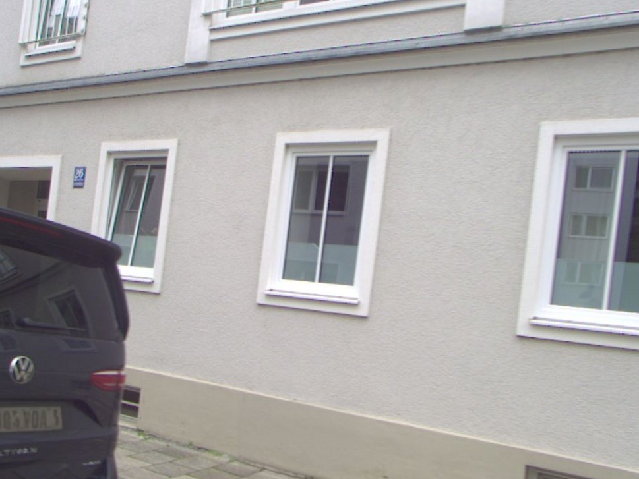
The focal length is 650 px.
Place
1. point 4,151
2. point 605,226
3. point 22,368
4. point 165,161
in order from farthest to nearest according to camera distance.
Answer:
point 4,151 → point 165,161 → point 605,226 → point 22,368

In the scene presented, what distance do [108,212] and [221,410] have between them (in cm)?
275

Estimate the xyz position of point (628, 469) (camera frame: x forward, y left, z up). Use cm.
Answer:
(456, -216, -155)

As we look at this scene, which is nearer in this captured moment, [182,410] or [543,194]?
[543,194]

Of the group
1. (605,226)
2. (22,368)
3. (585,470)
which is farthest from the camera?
(605,226)

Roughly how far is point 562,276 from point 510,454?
141cm

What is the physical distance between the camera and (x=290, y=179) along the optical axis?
6.28 metres

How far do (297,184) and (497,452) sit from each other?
2.93 m

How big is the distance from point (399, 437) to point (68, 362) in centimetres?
307

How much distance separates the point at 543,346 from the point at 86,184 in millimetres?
5320

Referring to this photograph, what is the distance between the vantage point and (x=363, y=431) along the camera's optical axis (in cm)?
546

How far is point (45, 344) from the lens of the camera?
311 cm

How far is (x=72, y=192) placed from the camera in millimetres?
7726

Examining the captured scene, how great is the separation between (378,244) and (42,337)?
319cm

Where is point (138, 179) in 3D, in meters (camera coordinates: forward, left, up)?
(7.87, 2.19, 0.69)

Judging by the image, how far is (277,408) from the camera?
5906mm

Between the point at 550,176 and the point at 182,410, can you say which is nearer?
the point at 550,176

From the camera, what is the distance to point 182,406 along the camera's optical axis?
6.41 m

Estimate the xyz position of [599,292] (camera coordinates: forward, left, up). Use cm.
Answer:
(500, -208, -39)

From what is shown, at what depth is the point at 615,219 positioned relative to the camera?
5.57 metres

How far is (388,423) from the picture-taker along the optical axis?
5.40m

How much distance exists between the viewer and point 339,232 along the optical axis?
10.5 metres

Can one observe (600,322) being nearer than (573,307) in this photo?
Yes
